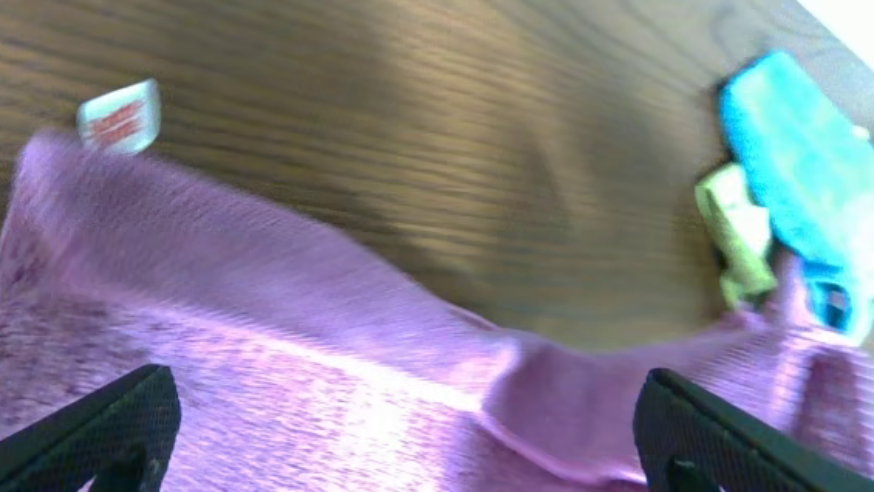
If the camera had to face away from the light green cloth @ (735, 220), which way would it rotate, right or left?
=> left
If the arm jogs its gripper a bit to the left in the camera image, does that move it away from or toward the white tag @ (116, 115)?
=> toward
